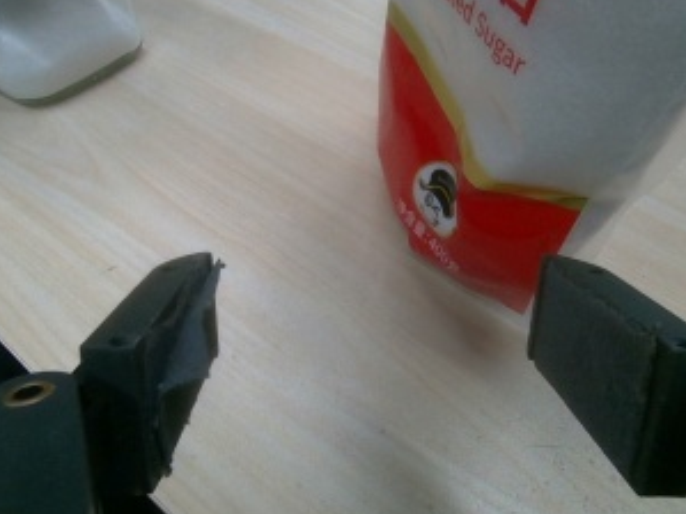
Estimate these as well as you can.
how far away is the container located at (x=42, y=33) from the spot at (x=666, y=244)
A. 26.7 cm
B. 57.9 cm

A

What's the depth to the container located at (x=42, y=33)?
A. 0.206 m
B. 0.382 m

A

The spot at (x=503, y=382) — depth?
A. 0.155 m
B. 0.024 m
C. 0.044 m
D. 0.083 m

A

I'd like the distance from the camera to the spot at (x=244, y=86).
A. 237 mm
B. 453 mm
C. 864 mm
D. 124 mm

A

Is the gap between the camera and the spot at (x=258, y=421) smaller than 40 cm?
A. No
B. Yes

B

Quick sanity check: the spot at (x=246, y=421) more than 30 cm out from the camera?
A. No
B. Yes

A

